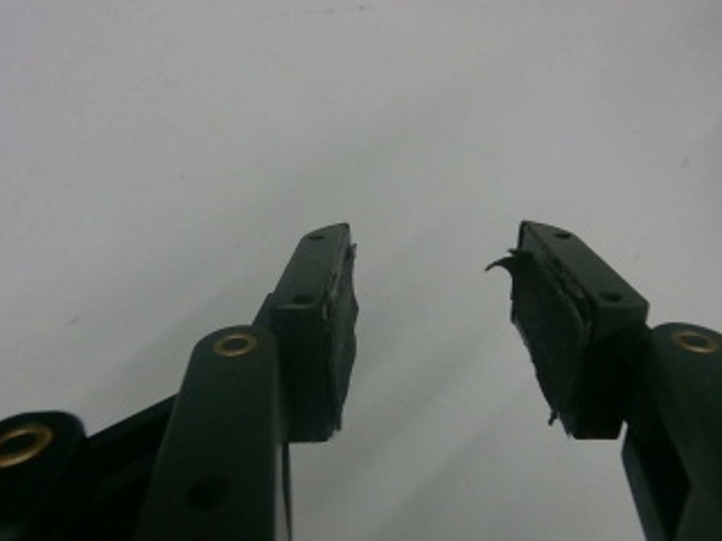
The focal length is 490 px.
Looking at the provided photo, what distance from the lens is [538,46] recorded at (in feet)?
0.701

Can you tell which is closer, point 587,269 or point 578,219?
point 587,269

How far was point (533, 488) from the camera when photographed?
0.149 m

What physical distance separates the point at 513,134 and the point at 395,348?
4.01 inches

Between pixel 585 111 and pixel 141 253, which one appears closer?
pixel 141 253

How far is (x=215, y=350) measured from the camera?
7.7 centimetres

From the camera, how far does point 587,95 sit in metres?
0.206

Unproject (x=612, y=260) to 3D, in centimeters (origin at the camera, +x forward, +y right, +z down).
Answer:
(18.0, 9.6, -0.4)

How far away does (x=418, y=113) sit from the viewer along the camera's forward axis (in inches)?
7.72

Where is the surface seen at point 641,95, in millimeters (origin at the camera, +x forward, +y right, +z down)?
(209, 126, -78)

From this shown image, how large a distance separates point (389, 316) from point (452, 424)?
41 millimetres

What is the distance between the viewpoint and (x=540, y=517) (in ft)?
0.479

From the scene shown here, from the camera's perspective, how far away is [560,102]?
204mm

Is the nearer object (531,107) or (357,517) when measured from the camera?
(357,517)

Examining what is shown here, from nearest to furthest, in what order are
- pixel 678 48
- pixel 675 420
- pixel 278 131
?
pixel 675 420 < pixel 278 131 < pixel 678 48

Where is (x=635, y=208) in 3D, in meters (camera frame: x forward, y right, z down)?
(0.188, 0.110, -0.025)

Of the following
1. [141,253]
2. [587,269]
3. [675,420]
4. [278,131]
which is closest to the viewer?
[675,420]

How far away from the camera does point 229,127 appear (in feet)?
0.616

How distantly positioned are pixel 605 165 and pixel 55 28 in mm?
225

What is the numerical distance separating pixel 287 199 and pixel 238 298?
40 mm

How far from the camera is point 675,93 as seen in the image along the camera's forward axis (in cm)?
21.1

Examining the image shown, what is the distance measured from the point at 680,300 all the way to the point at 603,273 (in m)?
0.123

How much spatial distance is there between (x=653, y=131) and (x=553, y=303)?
16.1cm
